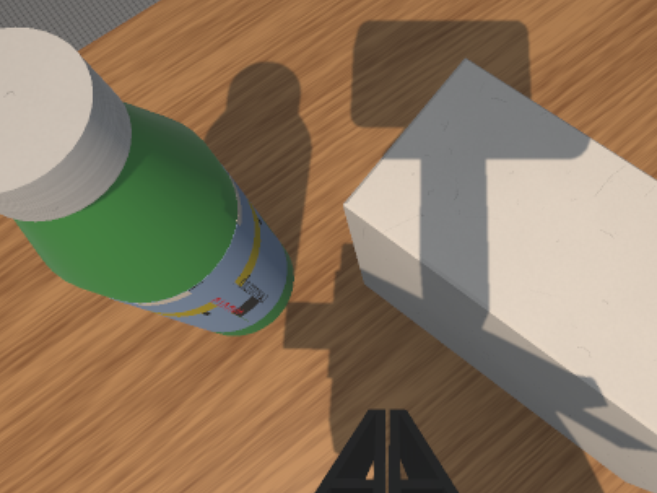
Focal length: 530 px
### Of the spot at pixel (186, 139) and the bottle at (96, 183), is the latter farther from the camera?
No

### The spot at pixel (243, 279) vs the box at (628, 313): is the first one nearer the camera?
No

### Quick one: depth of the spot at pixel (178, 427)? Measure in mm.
208 millimeters

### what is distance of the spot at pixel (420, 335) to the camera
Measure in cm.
20.6 centimeters

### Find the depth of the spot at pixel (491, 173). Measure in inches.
4.7 inches

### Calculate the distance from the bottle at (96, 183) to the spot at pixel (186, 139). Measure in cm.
3.2 centimeters

